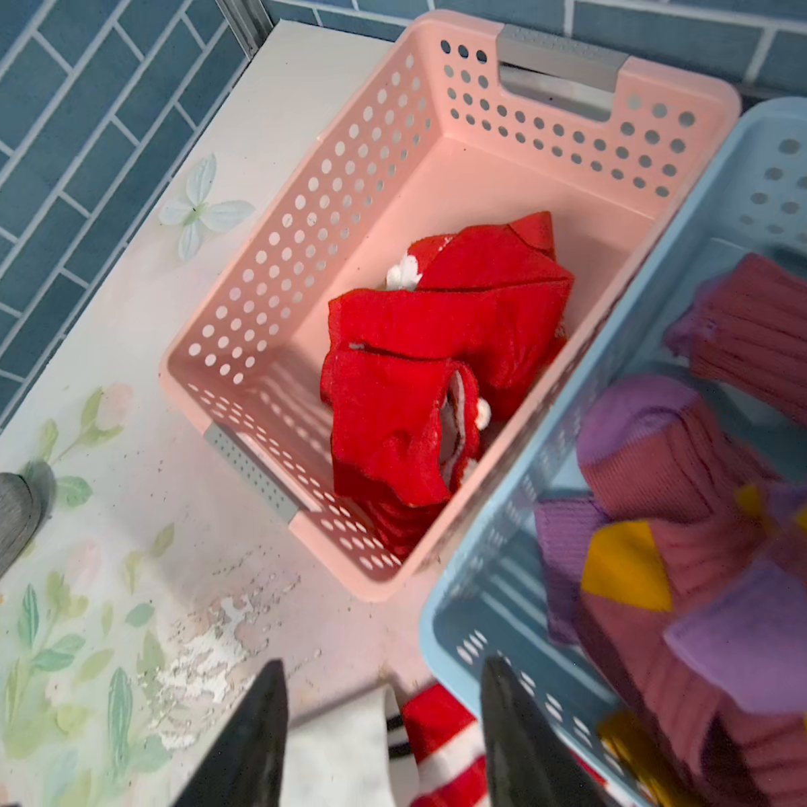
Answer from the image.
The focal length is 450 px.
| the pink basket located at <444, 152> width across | 30 cm |
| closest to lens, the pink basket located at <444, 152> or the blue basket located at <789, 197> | the blue basket |
